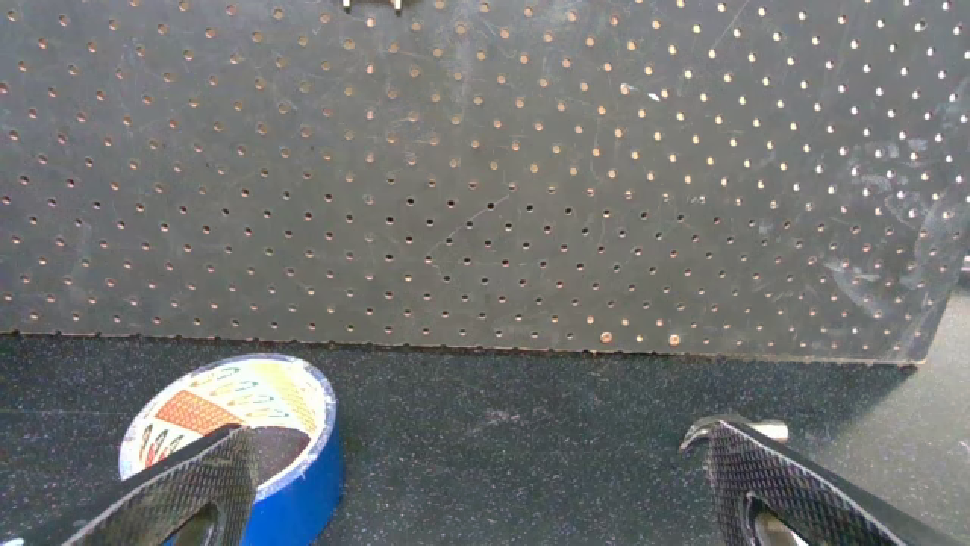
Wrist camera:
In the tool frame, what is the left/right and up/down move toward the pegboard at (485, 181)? It's 0.2cm to the left and 2.1cm down in the gripper's frame.
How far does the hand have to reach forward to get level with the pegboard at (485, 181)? Something like 23.1cm.
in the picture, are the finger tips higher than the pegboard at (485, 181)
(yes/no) No.
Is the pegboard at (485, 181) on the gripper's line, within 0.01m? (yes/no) No
